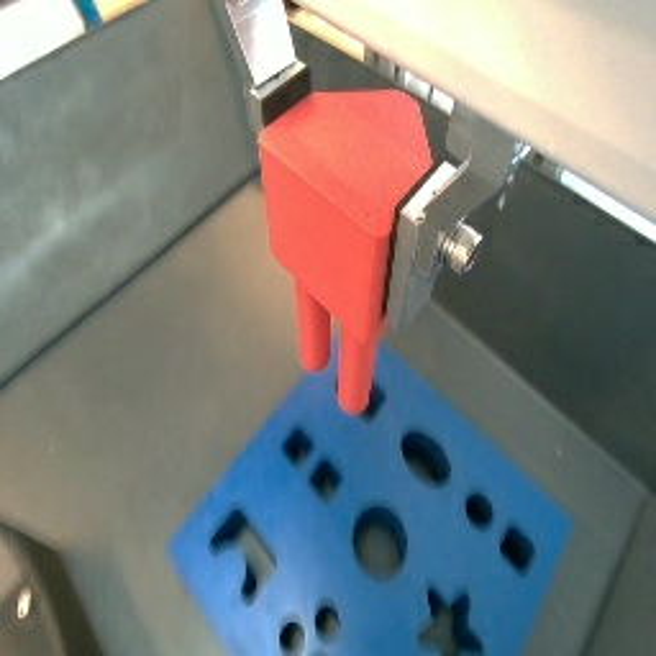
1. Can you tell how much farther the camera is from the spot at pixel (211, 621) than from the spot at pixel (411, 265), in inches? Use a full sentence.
The depth of the spot at pixel (211, 621) exceeds that of the spot at pixel (411, 265) by 7.0 inches.
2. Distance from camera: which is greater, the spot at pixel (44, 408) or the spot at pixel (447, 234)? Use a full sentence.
Between the spot at pixel (44, 408) and the spot at pixel (447, 234), the greater distance from the camera belongs to the spot at pixel (44, 408).
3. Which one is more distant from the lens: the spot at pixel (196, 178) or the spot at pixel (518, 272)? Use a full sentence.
In this photo, of the spot at pixel (196, 178) and the spot at pixel (518, 272), the more distant one is the spot at pixel (196, 178).
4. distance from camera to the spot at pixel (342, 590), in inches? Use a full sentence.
The spot at pixel (342, 590) lies at roughly 11.9 inches from the camera.
